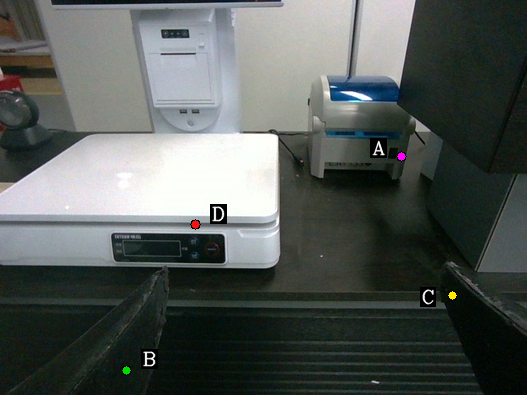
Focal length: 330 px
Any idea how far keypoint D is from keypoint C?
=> 311mm
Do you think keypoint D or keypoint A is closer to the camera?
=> Keypoint D
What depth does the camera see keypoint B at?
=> 77mm
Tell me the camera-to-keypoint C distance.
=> 93mm
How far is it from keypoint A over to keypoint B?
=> 627mm
